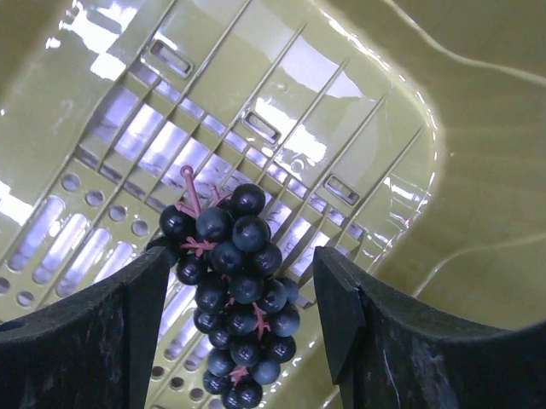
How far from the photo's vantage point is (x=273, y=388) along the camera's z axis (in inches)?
10.11

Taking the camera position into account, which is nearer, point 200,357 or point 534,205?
point 534,205

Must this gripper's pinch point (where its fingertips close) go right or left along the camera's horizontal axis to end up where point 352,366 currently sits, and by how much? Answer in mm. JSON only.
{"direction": "right", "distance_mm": 33}

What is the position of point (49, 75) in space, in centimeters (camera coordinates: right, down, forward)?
(-12.4, -7.2, 19.9)

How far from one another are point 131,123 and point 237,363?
0.495 feet

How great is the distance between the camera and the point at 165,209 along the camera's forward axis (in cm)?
22.3

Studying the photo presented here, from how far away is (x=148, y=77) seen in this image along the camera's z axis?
207 mm

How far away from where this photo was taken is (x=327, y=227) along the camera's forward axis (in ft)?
0.785

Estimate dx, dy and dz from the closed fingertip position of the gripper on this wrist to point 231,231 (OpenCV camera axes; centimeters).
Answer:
(-0.9, -0.5, 4.3)

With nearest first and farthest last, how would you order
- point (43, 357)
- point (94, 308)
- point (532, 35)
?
1. point (43, 357)
2. point (94, 308)
3. point (532, 35)

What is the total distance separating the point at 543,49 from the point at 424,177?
0.103 metres

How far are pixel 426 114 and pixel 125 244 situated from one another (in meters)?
0.203

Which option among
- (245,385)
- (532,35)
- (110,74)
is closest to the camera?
(532,35)

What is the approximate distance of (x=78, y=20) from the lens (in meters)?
0.196

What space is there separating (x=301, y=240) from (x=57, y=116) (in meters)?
0.162

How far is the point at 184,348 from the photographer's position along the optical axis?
0.801 feet

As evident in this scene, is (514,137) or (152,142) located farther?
(152,142)

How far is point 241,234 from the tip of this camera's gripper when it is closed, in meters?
0.035

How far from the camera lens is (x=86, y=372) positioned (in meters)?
0.073

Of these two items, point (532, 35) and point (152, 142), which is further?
point (152, 142)

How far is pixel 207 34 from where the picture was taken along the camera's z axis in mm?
207

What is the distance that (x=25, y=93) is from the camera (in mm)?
198

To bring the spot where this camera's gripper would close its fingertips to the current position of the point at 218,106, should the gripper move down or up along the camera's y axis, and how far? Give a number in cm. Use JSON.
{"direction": "up", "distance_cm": 7.7}

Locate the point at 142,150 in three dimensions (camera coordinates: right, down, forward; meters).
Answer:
(-0.077, -0.032, 0.215)

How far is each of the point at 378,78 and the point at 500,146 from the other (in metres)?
0.077

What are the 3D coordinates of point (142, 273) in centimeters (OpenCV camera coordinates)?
(-4.0, 2.1, 11.0)

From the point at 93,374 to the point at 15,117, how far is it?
18.3 centimetres
